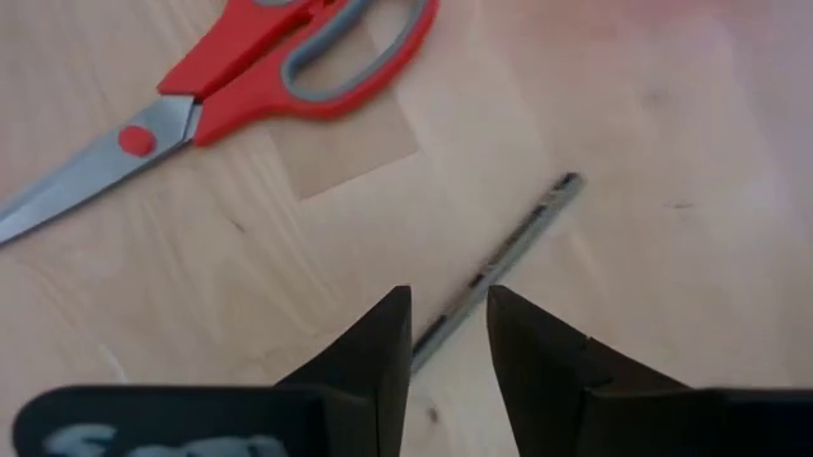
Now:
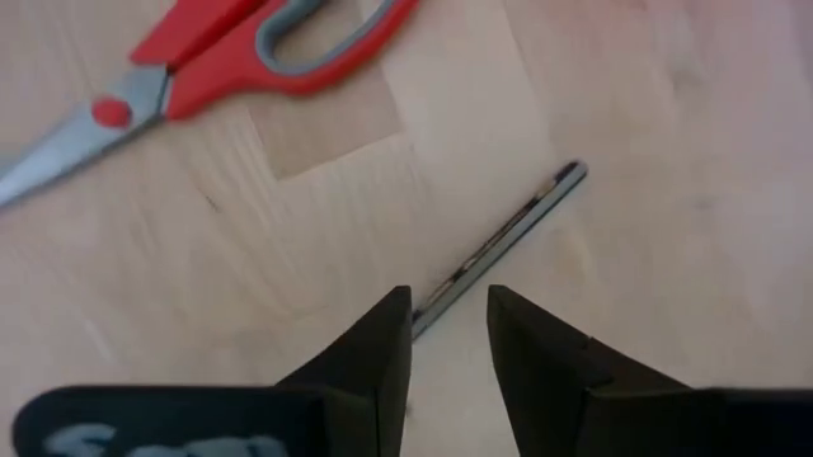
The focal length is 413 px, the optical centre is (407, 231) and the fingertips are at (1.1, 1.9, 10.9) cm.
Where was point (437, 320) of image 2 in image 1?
[455, 331]
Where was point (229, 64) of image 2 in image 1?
[255, 92]
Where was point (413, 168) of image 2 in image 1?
[427, 183]
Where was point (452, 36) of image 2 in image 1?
[458, 66]
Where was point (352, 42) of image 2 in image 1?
[371, 71]
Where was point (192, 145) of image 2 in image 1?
[215, 169]
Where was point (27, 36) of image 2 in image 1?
[49, 69]
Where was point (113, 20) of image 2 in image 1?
[137, 54]
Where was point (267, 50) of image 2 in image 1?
[290, 80]
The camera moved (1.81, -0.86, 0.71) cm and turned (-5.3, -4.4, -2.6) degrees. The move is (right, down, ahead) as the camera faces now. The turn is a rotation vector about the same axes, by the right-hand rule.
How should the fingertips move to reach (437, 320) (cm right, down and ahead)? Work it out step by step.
Match in image 1: (455, 331)
Lens distortion: small
Corrected for the turn = (455, 331) rotated by (5.3, 4.4, 2.6) degrees = (483, 295)
Disparity in x = 483 - 437 = 46 px
Pixels from centre = 483 - 407 = 76 px
Depth = (focal length × move right - pixels from centre × move ahead) / disparity = (413 × 1.81 - 76 × 0.71) / 46 = (747.53 - 53.96) / 46 = 693.57 / 46 = 15.1 cm
Right of the camera = (x - centre x) × depth / focal length = (437 - 407) × 15.1 / 413 = 1.1 cm
Down from the camera = (y - centre y) × depth / focal length = (320 - 231) × 15.1 / 413 = 3.3 cm
Offset = (right, down, depth) - fingertips = (1.1, 3.3, 15.1) - (1.1, 1.9, 10.9) = (0.0, 1.4, 4.2) cm
Is that point where the fingertips would close? no
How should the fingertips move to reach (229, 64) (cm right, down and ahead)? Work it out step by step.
Match in image 1: (255, 92)
Lens distortion: small
Corrected for the turn = (255, 92) rotated by (5.3, 4.4, 2.6) degrees = (293, 46)
Disparity in x = 293 - 229 = 64 px
Pixels from centre = 293 - 407 = -114 px
Depth = (focal length × move right - pixels from centre × move ahead) / disparity = (413 × 1.81 - (-114) × 0.71) / 64 = (747.53 - (-80.94)) / 64 = 828.47 / 64 = 12.9 cm
Right of the camera = (x - centre x) × depth / focal length = (229 - 407) × 12.9 / 413 = -5.6 cm
Down from the camera = (y - centre y) × depth / focal length = (64 - 231) × 12.9 / 413 = -5.2 cm
Offset = (right, down, depth) - fingertips = (-5.6, -5.2, 12.9) - (1.1, 1.9, 10.9) = (-6.7, -7.1, 2.0) cm
Is that point where the fingertips would close? no
